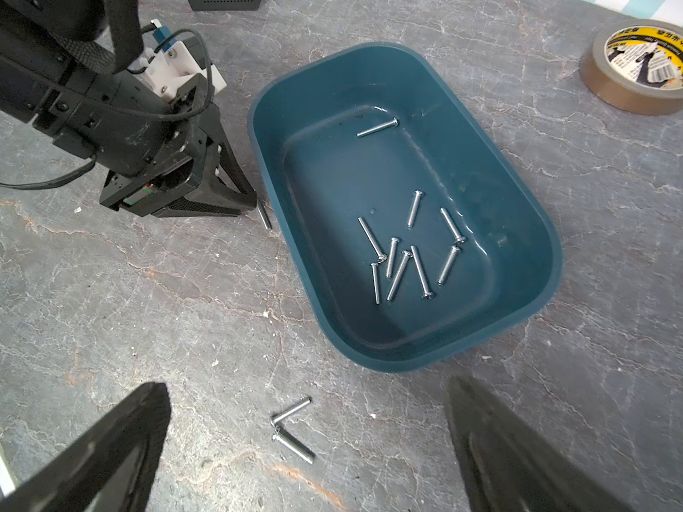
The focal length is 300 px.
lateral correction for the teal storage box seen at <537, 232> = right
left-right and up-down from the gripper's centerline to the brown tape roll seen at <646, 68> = 0.332 m to the right; 0.089 m up
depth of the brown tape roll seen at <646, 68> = 0.299 m
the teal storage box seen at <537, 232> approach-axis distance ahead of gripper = 0.122 m
